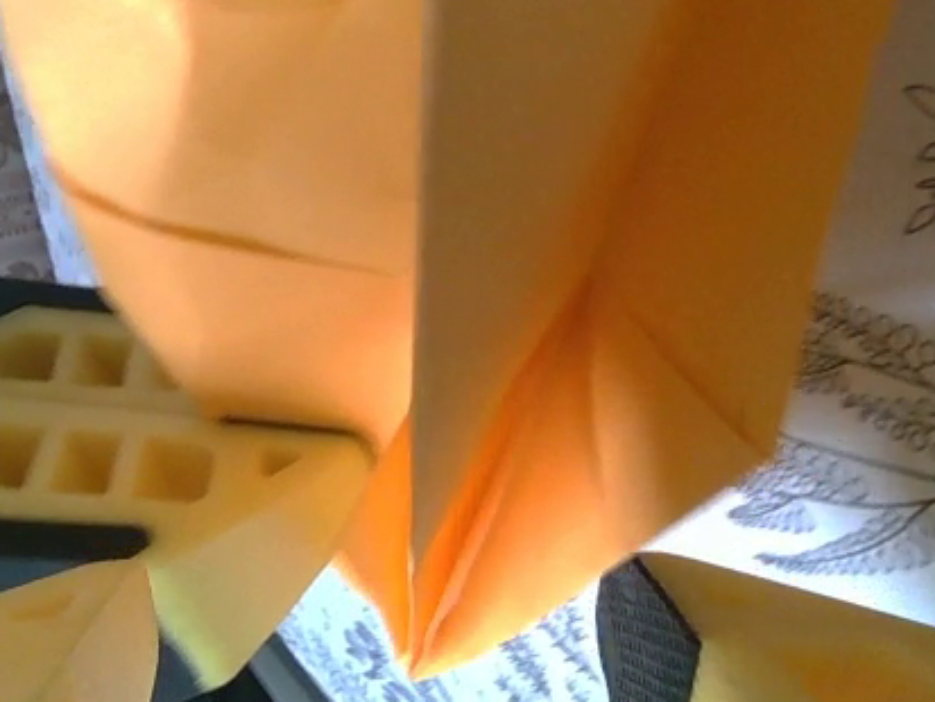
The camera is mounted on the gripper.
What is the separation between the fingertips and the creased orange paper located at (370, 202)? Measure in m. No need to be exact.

~0.04 m.

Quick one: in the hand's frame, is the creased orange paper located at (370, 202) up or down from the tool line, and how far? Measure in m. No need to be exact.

Up: 0.04 m.

